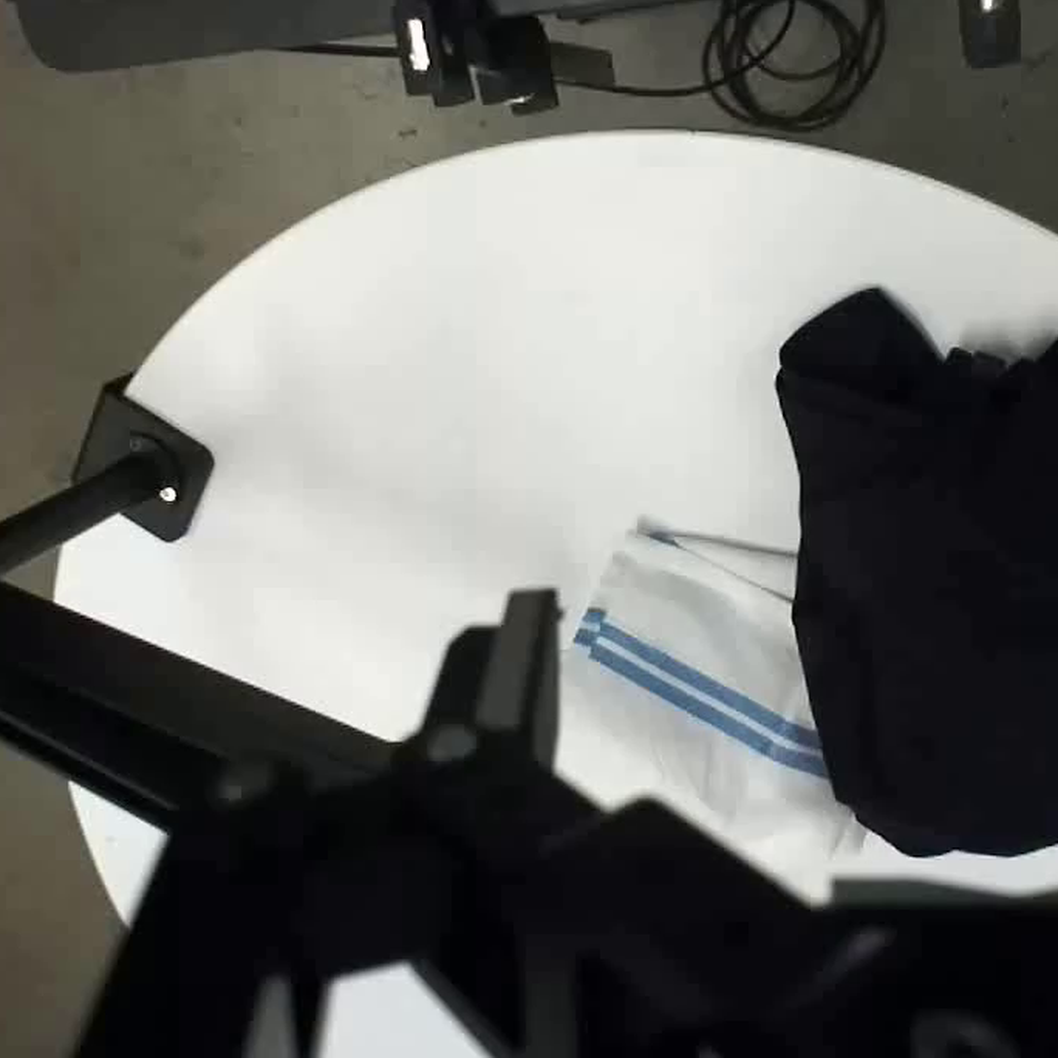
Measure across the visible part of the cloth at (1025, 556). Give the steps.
True size ≈ 27.6 cm
Edges: (987, 854), (1054, 337)
Apparent size = sqrt((1054 - 987)^2 + (854 - 337)^2) = 521 px
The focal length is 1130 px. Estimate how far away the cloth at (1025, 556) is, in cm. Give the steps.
Distance from the camera = focal length * true size / apparent size = 1130 * 27.6 / 521 = 59.9 cm
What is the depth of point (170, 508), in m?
0.750
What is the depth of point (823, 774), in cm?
65.3
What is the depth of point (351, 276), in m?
0.674
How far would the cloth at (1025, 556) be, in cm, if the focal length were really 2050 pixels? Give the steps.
Distance from the camera = focal length * true size / apparent size = 2050 * 27.6 / 521 = 108.6 cm
